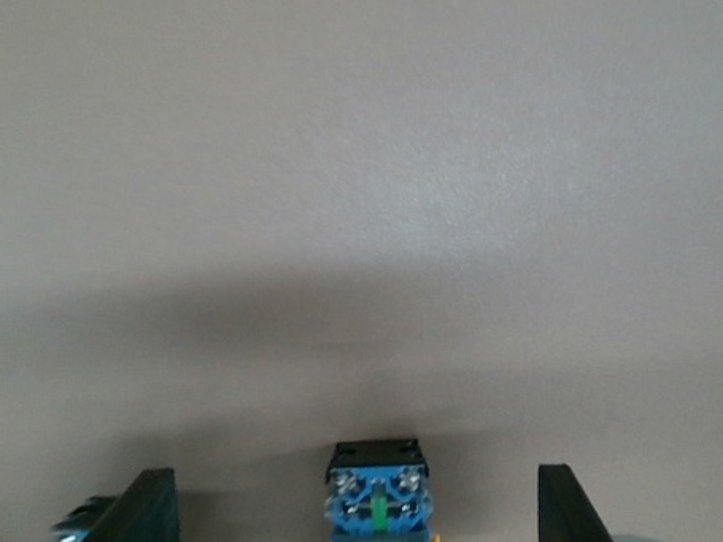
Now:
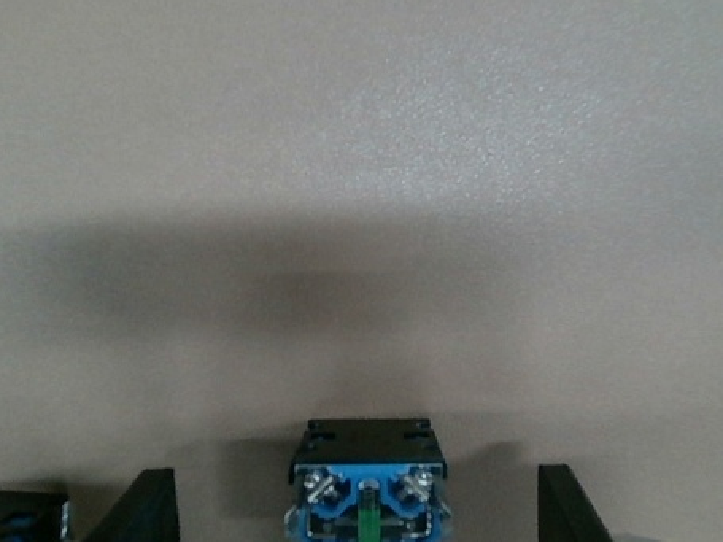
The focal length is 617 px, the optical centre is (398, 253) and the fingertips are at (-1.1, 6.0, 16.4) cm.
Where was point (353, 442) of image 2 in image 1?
[367, 454]
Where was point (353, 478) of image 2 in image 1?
[367, 476]
